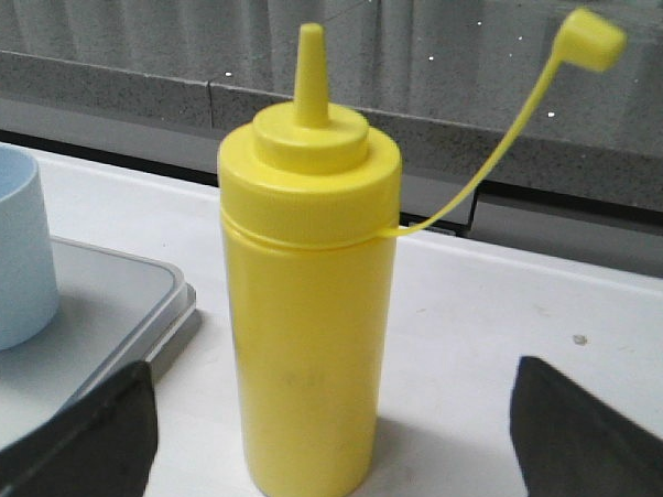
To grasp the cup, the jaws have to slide left.
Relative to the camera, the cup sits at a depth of 9.9 inches.
